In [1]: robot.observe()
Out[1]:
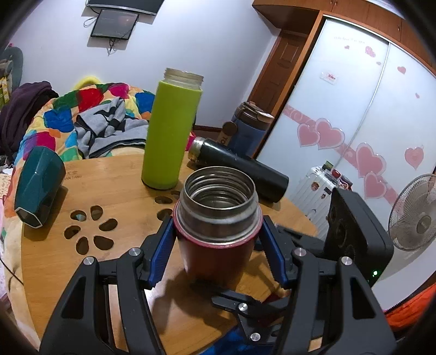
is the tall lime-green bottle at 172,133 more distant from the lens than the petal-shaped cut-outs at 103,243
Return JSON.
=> {"estimate": true}
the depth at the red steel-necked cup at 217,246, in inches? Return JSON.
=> {"estimate_in": 3.5}
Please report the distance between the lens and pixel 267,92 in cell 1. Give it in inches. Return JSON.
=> {"estimate_in": 88.4}
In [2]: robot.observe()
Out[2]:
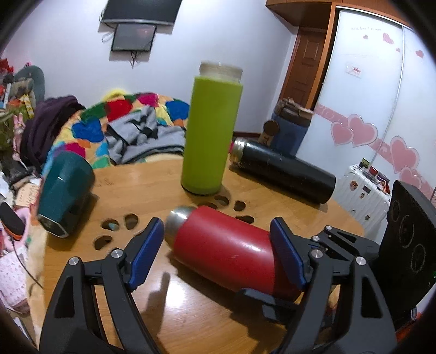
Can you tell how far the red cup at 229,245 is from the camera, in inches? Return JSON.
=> {"estimate_in": 4.5}
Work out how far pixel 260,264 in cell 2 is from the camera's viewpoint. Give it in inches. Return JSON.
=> {"estimate_in": 4.0}
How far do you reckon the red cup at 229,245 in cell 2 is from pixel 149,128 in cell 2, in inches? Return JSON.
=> {"estimate_in": 24.9}
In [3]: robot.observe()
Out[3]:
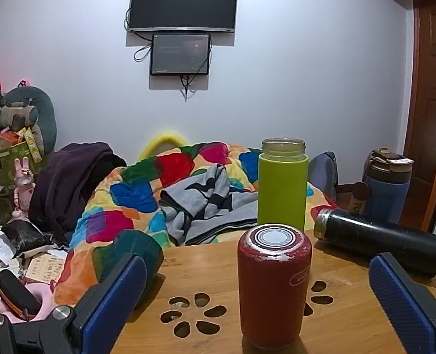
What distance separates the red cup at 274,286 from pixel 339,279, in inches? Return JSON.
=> {"estimate_in": 7.7}
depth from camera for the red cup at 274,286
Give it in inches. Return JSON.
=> {"estimate_in": 7.4}
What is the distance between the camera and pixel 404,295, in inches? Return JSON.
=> {"estimate_in": 2.8}
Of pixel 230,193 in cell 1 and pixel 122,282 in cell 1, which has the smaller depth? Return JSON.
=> {"estimate": "pixel 122,282 in cell 1"}
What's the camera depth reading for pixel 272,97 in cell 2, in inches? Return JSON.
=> {"estimate_in": 93.9}
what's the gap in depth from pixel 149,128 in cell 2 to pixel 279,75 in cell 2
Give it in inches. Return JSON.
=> {"estimate_in": 61.1}
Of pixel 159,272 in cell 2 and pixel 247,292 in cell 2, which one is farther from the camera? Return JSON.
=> {"estimate": "pixel 159,272 in cell 2"}
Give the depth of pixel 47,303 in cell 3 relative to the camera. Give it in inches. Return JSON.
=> {"estimate_in": 20.3}
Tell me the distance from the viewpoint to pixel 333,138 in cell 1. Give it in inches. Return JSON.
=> {"estimate_in": 44.4}
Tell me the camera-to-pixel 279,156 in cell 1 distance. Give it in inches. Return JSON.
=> {"estimate_in": 60.6}
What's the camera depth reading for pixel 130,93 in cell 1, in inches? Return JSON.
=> {"estimate_in": 30.1}
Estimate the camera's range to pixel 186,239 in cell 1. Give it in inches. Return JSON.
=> {"estimate_in": 3.7}
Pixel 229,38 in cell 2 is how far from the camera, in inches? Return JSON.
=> {"estimate_in": 59.1}
